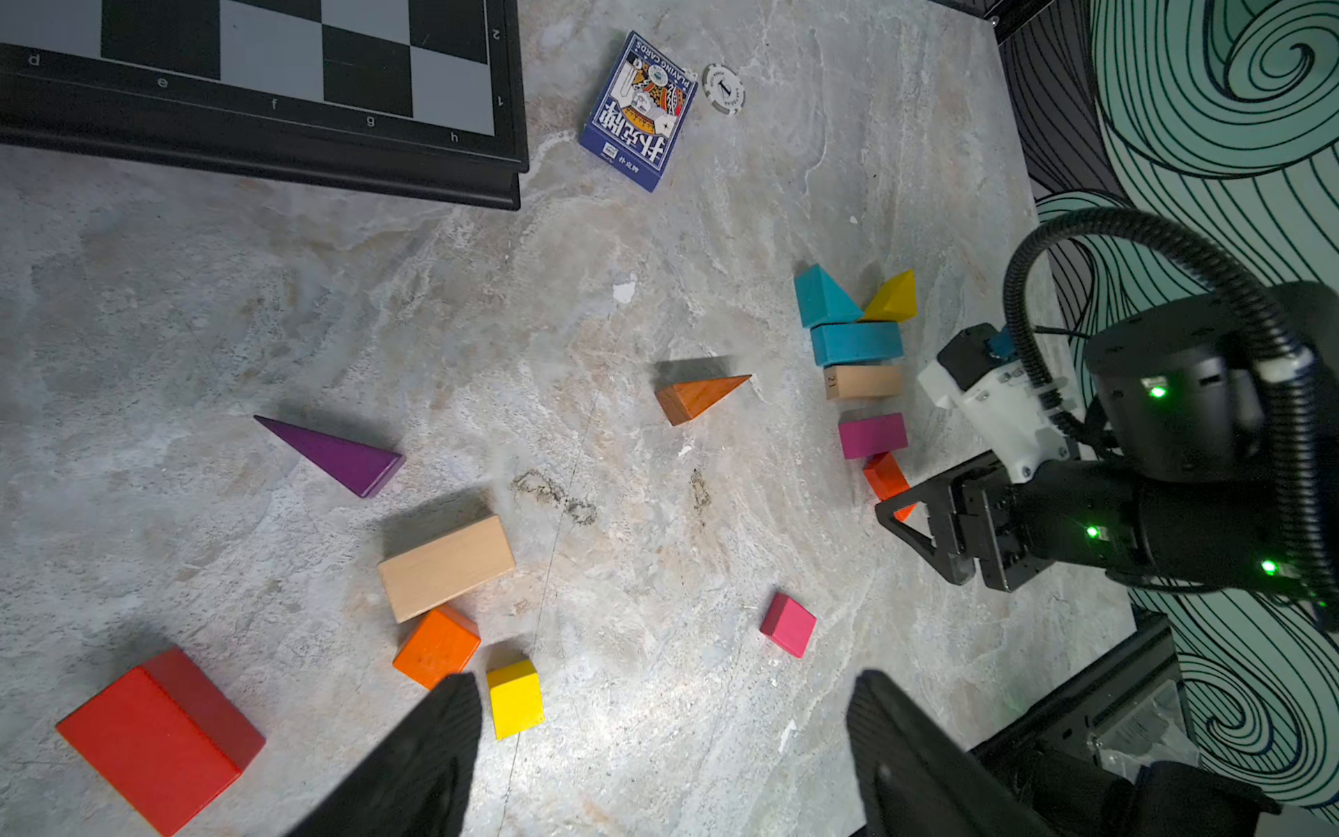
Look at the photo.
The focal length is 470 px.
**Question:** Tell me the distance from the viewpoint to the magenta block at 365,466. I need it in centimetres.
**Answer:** 22.6

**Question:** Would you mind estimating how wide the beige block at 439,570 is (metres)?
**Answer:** 0.028

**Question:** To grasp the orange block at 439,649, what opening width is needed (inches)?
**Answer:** 1.2

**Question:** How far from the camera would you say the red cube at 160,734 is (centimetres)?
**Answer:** 18.5

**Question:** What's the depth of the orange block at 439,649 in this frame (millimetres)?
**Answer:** 228

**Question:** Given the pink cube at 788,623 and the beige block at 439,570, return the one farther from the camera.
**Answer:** pink cube

